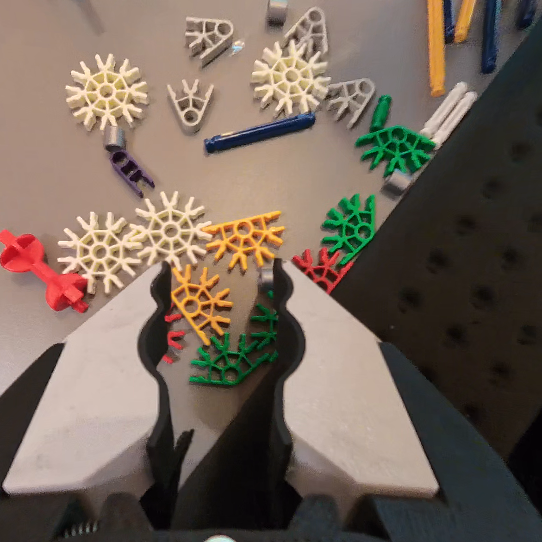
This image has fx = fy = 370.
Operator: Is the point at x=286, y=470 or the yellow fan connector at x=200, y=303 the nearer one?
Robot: point at x=286, y=470
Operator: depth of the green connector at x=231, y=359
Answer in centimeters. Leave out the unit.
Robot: 16.8
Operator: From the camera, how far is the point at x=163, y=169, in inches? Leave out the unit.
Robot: 7.1
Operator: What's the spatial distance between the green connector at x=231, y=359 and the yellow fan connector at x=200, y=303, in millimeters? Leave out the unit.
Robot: 30
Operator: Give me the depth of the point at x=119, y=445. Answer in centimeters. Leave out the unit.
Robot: 6.2
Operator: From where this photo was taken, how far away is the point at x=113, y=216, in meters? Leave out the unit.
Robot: 0.168
